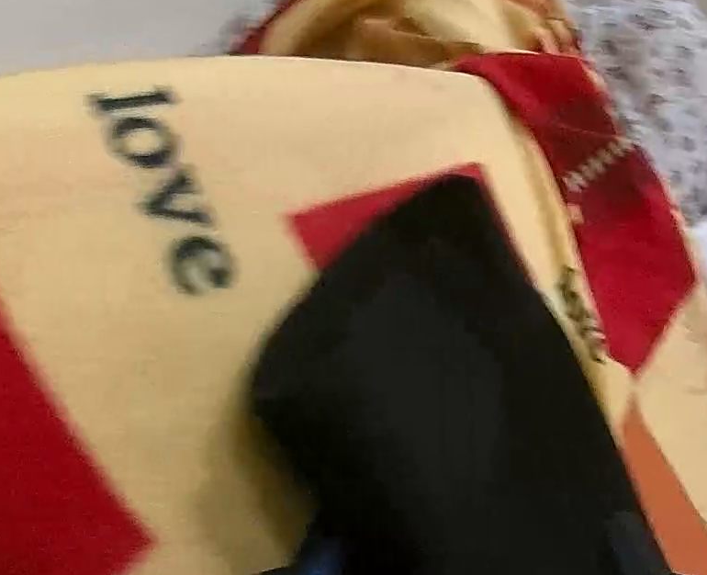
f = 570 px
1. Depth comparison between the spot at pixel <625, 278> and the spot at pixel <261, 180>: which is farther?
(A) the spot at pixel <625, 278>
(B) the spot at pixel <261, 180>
A
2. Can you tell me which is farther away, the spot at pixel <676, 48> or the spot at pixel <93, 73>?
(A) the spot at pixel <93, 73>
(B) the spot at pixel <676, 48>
B
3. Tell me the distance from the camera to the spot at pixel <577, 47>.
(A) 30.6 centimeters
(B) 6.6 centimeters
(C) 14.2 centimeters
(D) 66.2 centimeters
D
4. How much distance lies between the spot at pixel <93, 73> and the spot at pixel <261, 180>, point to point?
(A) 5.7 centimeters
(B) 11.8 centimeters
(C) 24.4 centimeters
A
